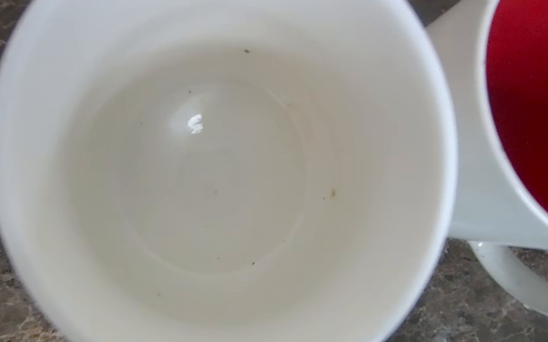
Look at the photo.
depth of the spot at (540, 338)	19.3 centimetres.
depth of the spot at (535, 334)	19.2 centimetres.
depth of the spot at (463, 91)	10.1 centimetres.
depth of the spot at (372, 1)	6.4 centimetres.
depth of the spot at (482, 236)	13.0 centimetres.
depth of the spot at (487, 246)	16.5 centimetres.
